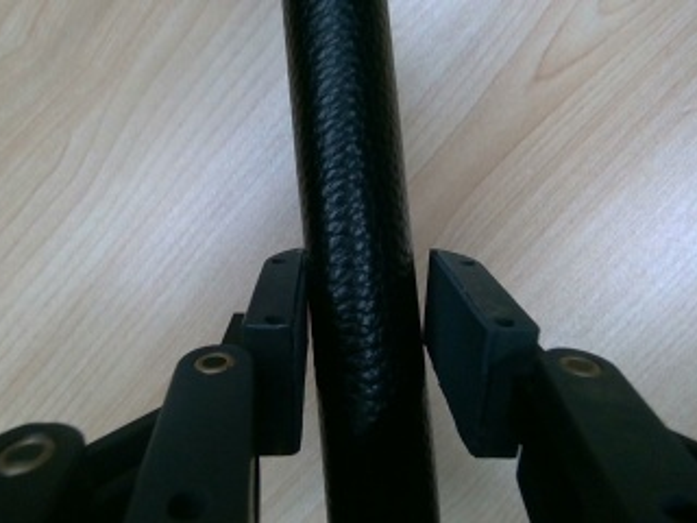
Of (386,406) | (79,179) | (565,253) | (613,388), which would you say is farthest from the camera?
(79,179)

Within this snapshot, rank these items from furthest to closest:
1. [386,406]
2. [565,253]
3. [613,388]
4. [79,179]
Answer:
[79,179]
[565,253]
[386,406]
[613,388]

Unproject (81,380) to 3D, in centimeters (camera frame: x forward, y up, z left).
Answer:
(18.8, -4.9, 11.0)

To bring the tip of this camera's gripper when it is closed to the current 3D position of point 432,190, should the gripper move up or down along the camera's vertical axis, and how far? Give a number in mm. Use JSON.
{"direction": "up", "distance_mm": 34}

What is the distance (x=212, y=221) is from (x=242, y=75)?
5.9 cm

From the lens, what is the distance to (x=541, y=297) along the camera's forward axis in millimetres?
169

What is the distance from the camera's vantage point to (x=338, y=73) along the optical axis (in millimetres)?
92

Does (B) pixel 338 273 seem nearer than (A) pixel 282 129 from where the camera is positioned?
Yes

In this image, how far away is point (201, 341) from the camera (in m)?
0.183

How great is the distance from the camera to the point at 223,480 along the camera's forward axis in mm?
50

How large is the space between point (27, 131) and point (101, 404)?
121 mm

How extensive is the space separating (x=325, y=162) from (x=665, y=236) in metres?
0.134

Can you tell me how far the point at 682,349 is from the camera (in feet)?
0.536

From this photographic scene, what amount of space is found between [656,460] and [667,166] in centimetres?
14.6

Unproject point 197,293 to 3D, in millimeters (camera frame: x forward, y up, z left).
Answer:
(184, -12, 60)

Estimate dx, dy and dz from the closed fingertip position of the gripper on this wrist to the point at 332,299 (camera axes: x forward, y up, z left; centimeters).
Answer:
(-2.2, 0.0, 0.7)

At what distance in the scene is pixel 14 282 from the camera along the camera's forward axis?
0.193 metres

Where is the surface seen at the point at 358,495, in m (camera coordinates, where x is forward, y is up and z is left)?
(0.087, -0.043, -0.002)

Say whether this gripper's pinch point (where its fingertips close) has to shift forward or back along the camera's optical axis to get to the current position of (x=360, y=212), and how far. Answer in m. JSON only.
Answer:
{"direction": "back", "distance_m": 0.023}

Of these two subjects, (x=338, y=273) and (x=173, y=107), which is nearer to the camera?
(x=338, y=273)

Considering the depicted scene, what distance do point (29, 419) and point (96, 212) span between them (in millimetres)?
92

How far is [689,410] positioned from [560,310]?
0.052 m

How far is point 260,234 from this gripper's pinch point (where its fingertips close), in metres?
0.080

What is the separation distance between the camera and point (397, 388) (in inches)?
3.50

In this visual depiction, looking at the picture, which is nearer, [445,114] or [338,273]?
[338,273]

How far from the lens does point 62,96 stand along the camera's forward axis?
19.4cm

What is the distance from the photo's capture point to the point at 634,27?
17.0 cm
